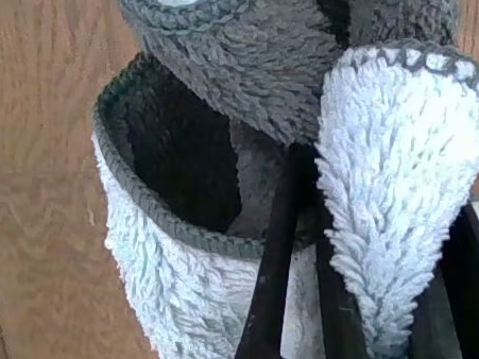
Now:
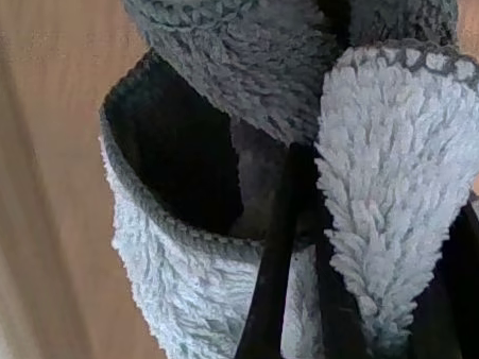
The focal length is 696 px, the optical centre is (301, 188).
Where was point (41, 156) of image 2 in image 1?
out of view
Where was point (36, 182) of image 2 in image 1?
out of view
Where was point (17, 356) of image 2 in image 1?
out of view
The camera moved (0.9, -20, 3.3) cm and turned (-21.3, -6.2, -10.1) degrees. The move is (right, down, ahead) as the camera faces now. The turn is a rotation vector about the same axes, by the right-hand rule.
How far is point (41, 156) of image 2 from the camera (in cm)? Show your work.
In image 1: out of view, so can't triangulate
Depth by eye ≈ 44.7 cm
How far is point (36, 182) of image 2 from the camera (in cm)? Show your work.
In image 1: out of view, so can't triangulate
Depth by eye ≈ 46.4 cm
